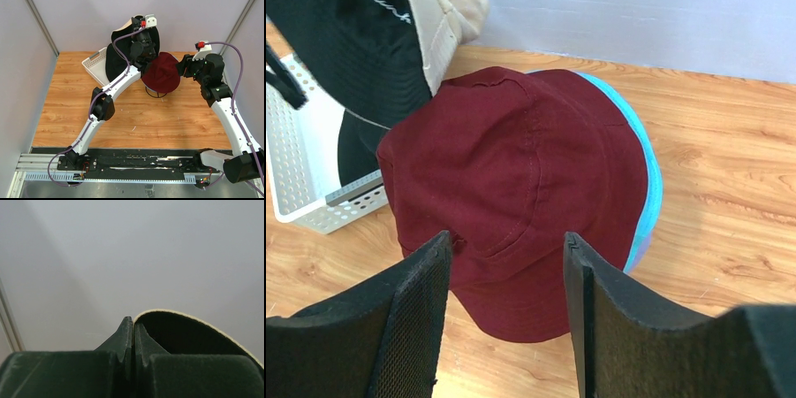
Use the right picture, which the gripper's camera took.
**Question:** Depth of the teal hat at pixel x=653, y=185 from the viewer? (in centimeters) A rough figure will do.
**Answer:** ~32 centimeters

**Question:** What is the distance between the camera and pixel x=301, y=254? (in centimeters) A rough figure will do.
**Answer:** ~52 centimeters

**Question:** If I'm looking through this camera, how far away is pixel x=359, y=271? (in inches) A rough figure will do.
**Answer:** ~20 inches

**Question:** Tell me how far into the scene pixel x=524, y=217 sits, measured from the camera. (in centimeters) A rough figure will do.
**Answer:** ~23 centimeters

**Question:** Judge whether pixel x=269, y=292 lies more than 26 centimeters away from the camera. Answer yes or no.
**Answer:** yes

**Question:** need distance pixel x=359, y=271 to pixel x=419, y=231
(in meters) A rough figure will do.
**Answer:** ~0.31 meters

